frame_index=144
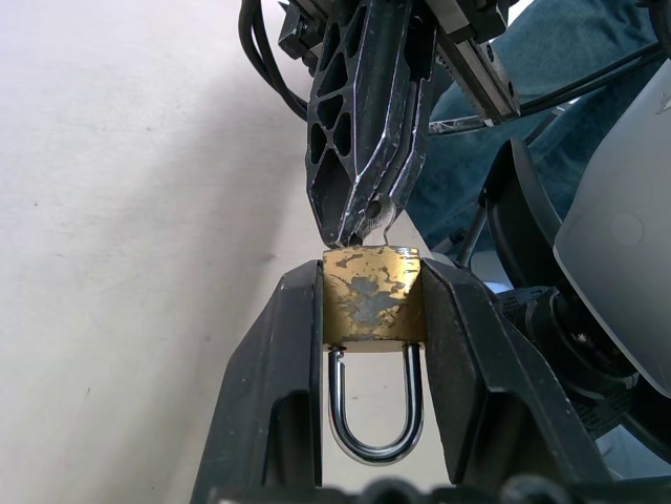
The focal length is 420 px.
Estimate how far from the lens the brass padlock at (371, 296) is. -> 8.8 cm
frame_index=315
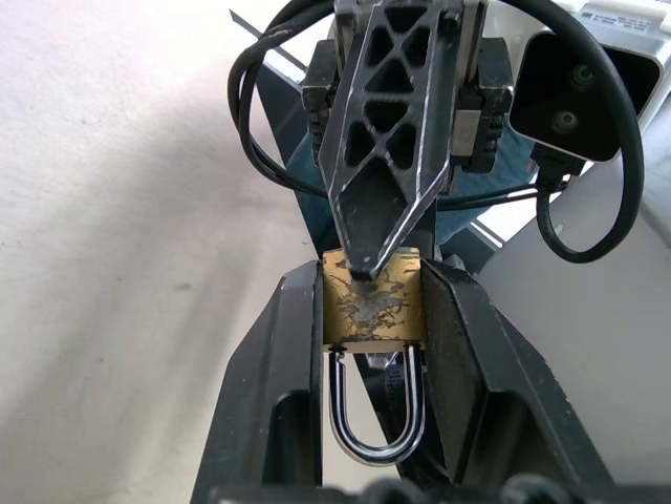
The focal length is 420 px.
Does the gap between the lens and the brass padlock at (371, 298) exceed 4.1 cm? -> yes
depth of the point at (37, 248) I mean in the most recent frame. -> 16.1 cm
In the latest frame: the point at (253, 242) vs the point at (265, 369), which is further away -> the point at (253, 242)
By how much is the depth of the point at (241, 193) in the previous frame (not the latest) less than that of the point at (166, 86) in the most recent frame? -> 5.2 cm
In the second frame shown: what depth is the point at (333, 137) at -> 9.3 cm
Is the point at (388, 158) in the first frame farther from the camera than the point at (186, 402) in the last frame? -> no
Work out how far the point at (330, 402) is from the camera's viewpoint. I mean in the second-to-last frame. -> 8.6 cm
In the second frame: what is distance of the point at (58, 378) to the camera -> 14.0 cm
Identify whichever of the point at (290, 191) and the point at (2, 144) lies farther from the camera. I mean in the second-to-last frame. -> the point at (290, 191)
